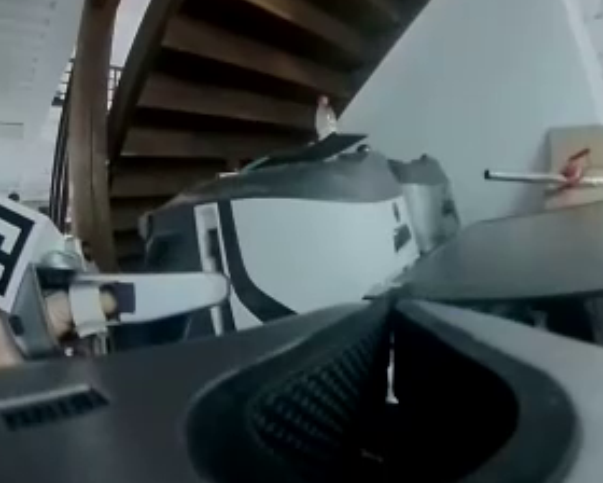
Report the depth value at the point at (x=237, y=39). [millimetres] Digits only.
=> 1271
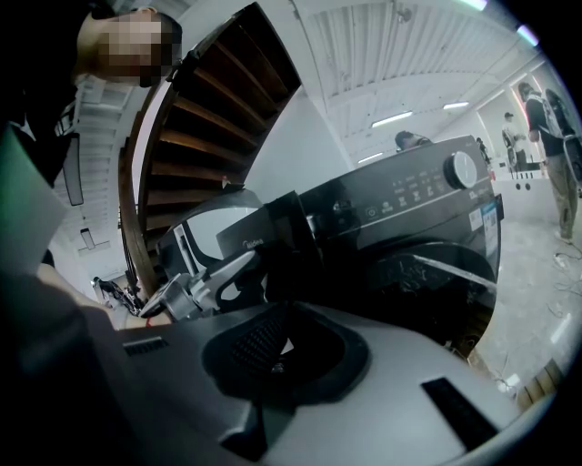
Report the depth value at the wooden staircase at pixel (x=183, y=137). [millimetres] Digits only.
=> 833
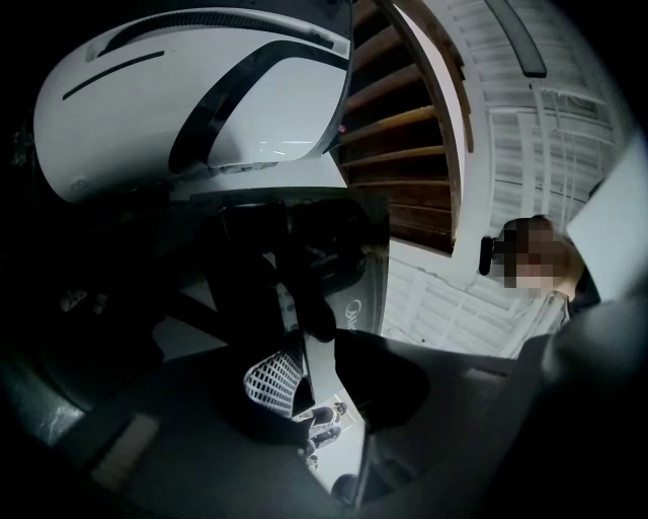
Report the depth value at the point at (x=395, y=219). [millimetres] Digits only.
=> 1701
